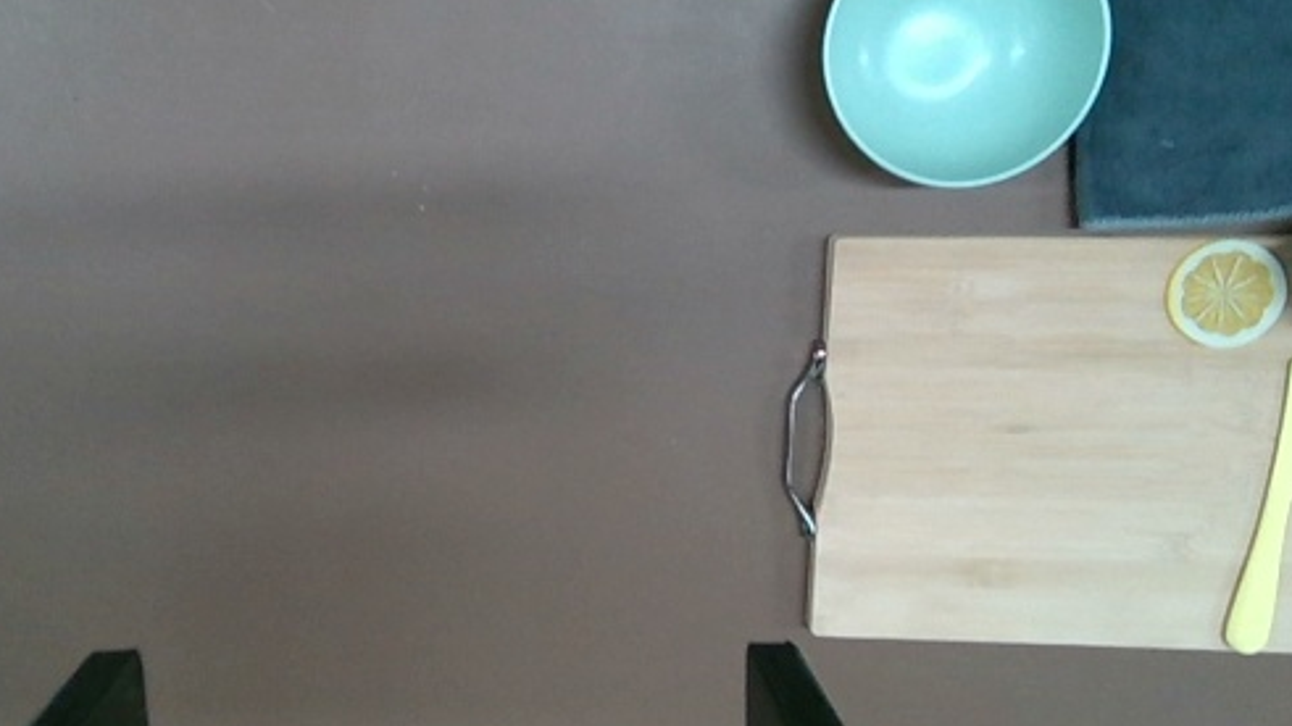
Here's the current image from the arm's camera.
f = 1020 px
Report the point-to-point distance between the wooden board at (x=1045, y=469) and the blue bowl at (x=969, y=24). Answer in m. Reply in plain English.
Roughly 0.248 m.

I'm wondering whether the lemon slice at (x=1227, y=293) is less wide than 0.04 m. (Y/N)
N

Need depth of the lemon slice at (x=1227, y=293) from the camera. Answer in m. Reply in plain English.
0.532 m, roughly.

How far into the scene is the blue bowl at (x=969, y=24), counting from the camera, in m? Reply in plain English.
The blue bowl at (x=969, y=24) sits about 0.515 m away.

